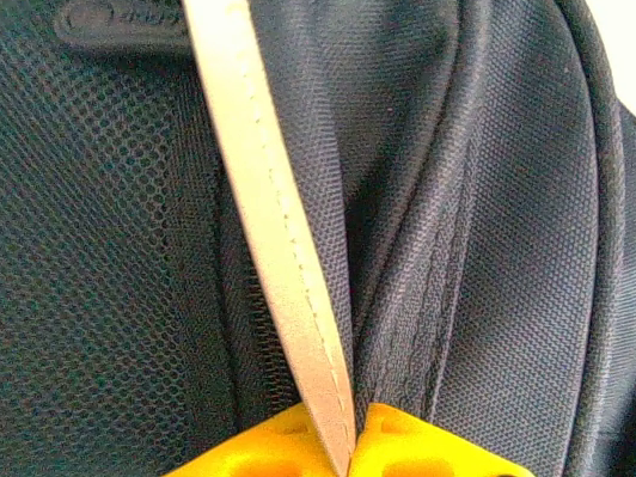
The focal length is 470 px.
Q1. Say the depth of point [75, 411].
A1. approx. 9.5 cm

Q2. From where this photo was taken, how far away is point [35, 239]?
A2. approx. 9.6 cm

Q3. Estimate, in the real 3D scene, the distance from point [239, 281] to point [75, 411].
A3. approx. 4.3 cm

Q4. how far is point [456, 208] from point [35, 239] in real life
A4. approx. 8.7 cm

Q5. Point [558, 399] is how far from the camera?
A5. approx. 9.5 cm

